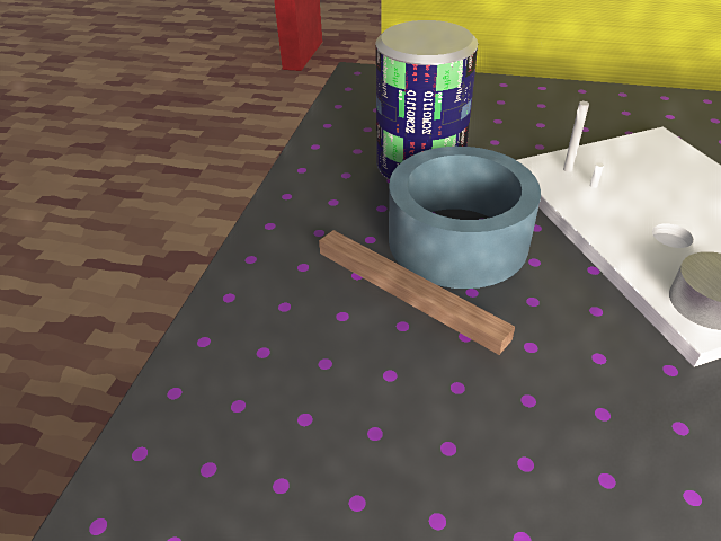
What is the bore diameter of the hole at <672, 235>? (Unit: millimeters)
27 millimeters.
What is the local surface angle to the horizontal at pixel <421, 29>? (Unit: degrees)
0 deg.
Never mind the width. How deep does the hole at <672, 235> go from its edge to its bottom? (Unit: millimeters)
9 millimeters.
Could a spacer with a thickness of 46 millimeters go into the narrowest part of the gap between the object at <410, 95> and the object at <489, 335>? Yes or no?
Yes.
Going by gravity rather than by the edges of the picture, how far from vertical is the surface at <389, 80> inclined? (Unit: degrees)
0 deg.
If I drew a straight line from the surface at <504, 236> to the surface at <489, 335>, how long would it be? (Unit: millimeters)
64 millimeters.
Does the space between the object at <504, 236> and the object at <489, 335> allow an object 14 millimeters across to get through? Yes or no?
No.
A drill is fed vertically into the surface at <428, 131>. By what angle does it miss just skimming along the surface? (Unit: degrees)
0 deg.
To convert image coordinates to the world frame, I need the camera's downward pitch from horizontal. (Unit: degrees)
43 deg.
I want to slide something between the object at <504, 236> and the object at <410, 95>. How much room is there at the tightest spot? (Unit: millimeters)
13 millimeters.
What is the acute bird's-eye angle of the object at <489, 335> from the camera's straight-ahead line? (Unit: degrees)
48 deg.
